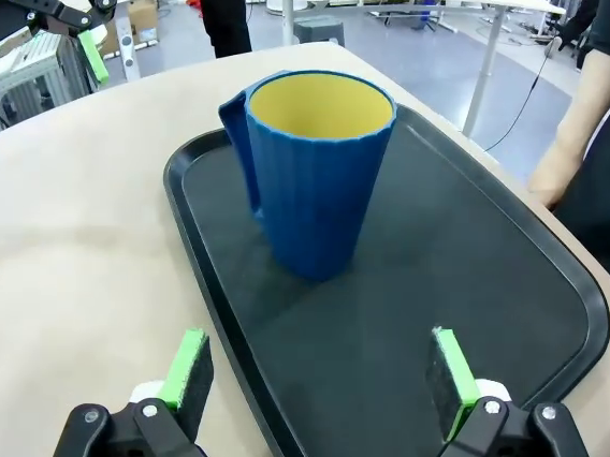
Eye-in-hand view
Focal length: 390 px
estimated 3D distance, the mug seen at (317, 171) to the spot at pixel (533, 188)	409 mm
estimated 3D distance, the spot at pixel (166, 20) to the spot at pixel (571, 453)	4119 mm
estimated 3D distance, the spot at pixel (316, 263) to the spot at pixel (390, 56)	2882 mm
